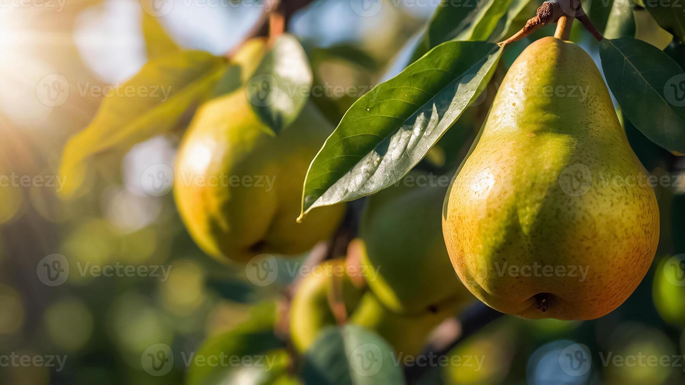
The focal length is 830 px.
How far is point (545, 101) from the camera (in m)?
0.301
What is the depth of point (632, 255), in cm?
28.1
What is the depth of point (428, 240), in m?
0.427
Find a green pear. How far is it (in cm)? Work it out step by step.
Pixel: (552, 195)
Edge pixels: (552, 39), (552, 316)
Apparent size = 316 - 39 = 277 px
Real size: about 9.4 cm
Depth = focal length * real size / apparent size = 830 * 9.4 / 277 = 28.2 cm
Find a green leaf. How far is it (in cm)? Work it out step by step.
Pixel: (398, 123)
Edge pixels: (299, 219), (494, 44)
Apparent size = sqrt((494 - 299)^2 + (219 - 44)^2) = 262 px
Real size: about 9.6 cm
Depth = focal length * real size / apparent size = 830 * 9.6 / 262 = 30.4 cm
